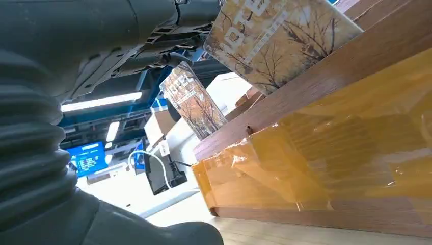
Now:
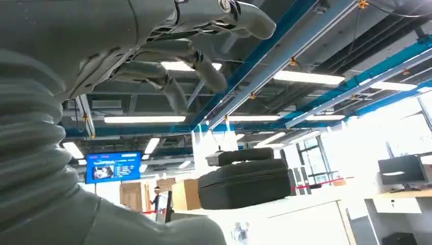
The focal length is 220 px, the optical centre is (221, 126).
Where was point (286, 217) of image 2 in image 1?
[235, 81]
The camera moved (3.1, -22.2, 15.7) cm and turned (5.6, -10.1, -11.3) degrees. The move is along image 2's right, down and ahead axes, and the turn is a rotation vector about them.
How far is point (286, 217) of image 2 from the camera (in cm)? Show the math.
Same point in image 1: (235, 81)
Lens distortion: small
Without the rotation = (235, 81) rotated by (-5.6, 10.1, 11.3) degrees = (281, 109)
Shift in y = 109 − 217 = -108 px
Pixels from centre = 109 − 126 = -17 px
Depth = (focal length × move down − pixels from centre × move ahead) ÷ shift = (220 × (-22.2) − (-17) × 15.7) ÷ (-108) = (-4884 − (-266.9)) ÷ (-108) = -4617.1 ÷ (-108) = 42.8 cm
